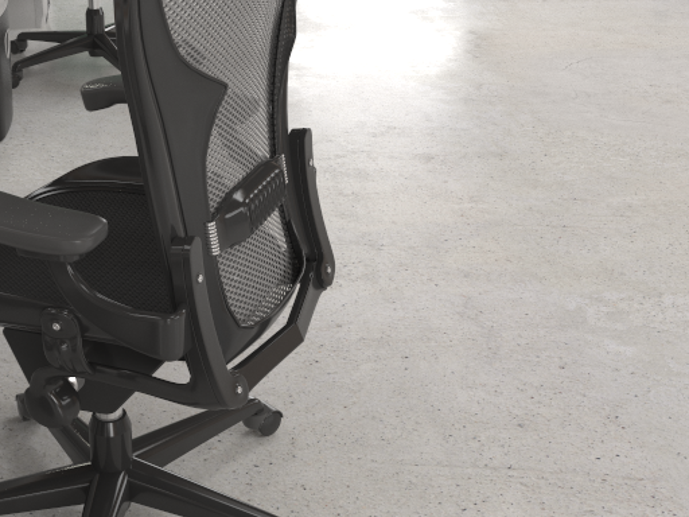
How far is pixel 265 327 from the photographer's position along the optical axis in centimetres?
163

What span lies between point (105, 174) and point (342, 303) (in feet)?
2.91

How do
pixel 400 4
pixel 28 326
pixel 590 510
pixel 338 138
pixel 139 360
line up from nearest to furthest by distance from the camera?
1. pixel 28 326
2. pixel 139 360
3. pixel 590 510
4. pixel 338 138
5. pixel 400 4

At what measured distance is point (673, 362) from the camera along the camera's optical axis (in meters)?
2.55

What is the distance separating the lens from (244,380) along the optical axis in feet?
5.08

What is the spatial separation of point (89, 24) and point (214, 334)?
3091 millimetres

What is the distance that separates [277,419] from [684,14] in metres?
3.79

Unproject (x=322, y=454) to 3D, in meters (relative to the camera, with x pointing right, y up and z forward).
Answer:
(-0.04, -0.36, 2.18)

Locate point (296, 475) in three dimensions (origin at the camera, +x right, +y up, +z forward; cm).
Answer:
(-9, -39, 211)

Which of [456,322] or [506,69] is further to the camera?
[506,69]

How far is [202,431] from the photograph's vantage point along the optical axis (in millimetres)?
2050

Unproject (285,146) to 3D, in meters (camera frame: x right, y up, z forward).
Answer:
(-0.09, 0.17, 1.79)

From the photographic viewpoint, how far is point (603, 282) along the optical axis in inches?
114

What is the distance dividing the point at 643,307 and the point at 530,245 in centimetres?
38

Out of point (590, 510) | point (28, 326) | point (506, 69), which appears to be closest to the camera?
point (28, 326)

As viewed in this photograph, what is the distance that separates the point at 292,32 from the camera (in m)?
1.66

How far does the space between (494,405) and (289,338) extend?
0.80 meters

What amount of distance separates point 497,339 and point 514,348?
0.15ft

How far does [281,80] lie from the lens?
1.70m

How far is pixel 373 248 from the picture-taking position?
302 centimetres

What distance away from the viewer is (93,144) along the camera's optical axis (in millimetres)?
3646

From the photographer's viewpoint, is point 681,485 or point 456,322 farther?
point 456,322
